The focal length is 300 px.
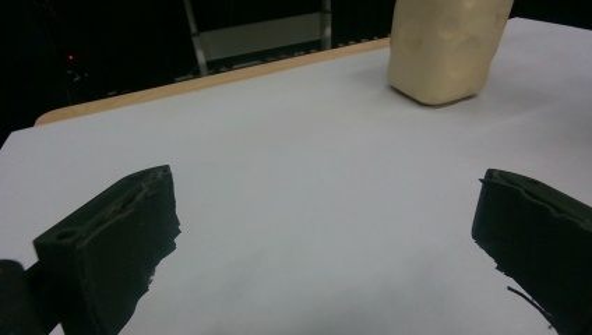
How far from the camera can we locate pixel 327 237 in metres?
0.19

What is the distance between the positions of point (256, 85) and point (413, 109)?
19.0 centimetres

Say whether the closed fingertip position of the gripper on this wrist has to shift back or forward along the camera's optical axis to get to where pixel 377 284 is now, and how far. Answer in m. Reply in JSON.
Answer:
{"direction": "forward", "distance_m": 0.048}

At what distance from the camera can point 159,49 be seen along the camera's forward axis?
59.64 inches

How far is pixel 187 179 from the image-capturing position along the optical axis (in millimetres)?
239

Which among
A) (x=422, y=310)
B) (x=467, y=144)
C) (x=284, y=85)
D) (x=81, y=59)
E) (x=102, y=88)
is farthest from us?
(x=102, y=88)

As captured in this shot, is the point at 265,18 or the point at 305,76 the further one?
the point at 265,18

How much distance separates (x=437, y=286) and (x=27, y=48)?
1.38 meters

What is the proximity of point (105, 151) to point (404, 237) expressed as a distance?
266mm

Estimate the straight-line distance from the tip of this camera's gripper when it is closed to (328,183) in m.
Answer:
0.11

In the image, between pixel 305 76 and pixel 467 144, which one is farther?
pixel 305 76

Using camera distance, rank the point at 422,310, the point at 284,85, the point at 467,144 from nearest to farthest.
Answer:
the point at 422,310
the point at 467,144
the point at 284,85

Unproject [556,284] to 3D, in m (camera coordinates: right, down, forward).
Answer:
(0.058, 0.026, 0.067)

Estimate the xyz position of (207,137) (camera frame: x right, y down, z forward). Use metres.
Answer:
(-0.083, -0.028, 0.287)

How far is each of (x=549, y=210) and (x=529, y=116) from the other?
0.28 meters

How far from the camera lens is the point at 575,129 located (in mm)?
264

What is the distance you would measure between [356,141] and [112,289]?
0.23m

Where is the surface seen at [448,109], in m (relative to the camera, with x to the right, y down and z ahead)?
(0.156, -0.058, 0.305)

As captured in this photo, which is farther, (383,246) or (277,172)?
(277,172)

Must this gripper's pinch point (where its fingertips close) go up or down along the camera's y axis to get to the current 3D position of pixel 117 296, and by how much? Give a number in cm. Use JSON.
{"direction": "down", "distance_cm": 2.1}

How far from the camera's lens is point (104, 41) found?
1.43 meters

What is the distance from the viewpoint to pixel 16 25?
974 mm

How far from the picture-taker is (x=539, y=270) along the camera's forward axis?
7.1 centimetres

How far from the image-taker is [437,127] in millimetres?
279

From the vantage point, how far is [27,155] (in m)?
0.28

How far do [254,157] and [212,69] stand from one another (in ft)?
5.17

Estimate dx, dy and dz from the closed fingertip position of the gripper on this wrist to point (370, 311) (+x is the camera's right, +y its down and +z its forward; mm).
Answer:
(27, 65, 37)
